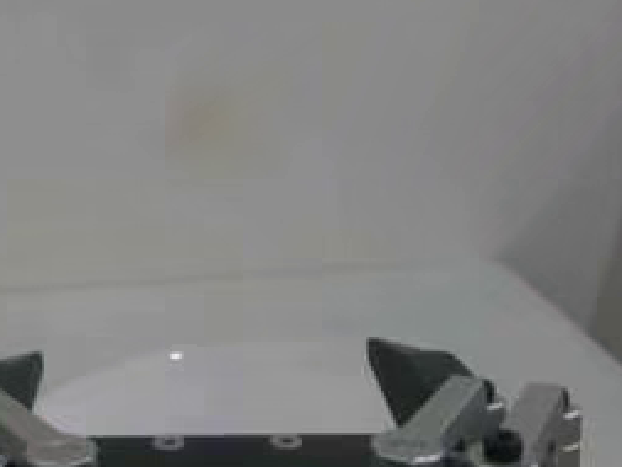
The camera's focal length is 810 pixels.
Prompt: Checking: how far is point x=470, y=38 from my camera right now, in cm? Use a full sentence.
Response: The camera is separated from point x=470, y=38 by 69.6 centimetres.

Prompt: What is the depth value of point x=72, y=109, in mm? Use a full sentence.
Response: Measured from the camera, point x=72, y=109 is 646 millimetres away.

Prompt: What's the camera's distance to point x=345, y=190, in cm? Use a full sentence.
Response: Relative to the camera, point x=345, y=190 sits at a depth of 71.7 centimetres.

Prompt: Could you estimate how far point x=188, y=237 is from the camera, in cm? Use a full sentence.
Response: The z-distance from the camera to point x=188, y=237 is 70.2 centimetres.

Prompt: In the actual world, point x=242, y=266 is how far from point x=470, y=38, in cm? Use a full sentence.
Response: Taking depth into account, point x=242, y=266 and point x=470, y=38 are 27.3 centimetres apart.

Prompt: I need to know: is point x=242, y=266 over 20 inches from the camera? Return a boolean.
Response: true

